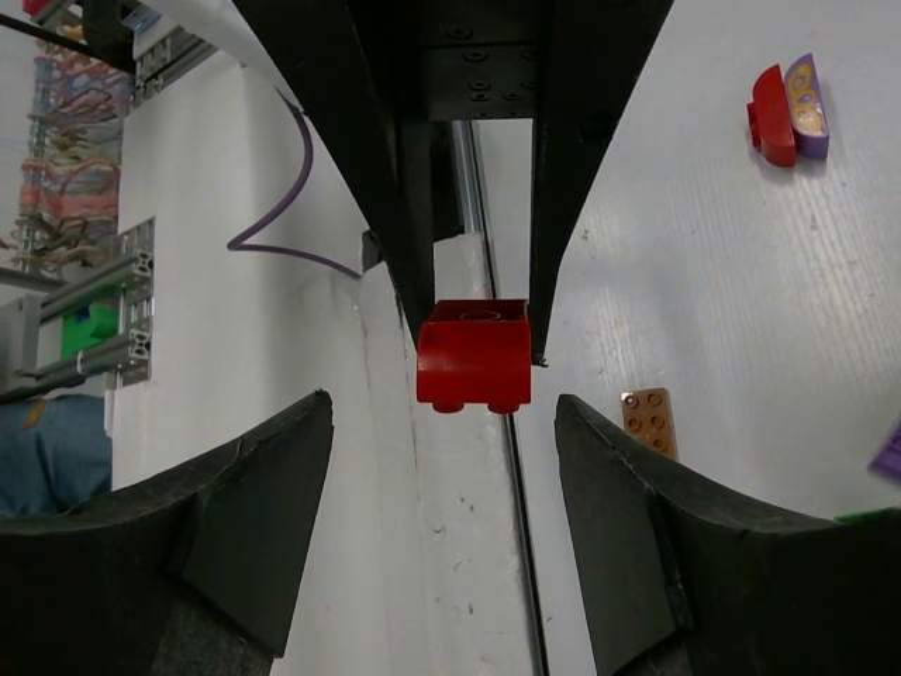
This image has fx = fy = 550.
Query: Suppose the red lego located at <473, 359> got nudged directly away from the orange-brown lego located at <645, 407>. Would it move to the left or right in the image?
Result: Left
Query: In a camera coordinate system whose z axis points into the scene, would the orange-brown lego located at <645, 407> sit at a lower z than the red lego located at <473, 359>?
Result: No
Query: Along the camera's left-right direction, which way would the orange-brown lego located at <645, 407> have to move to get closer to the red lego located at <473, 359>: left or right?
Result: Left
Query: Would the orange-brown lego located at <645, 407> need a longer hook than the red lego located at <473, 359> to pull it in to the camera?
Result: Yes
